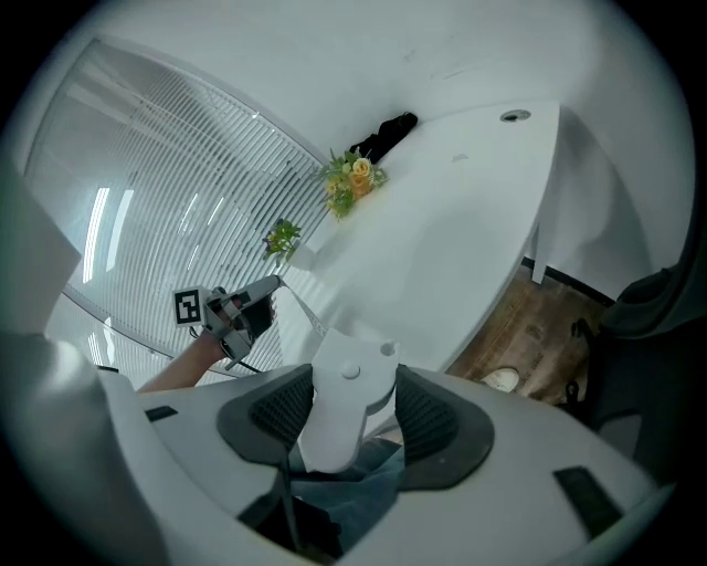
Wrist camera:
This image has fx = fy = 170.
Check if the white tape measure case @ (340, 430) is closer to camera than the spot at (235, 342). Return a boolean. true
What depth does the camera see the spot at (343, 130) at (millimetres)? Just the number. 485
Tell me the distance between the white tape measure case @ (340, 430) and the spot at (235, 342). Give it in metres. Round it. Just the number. 0.26
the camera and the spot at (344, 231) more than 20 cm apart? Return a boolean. true
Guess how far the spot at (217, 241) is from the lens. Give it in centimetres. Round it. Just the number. 50
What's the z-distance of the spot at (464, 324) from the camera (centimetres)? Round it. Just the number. 14
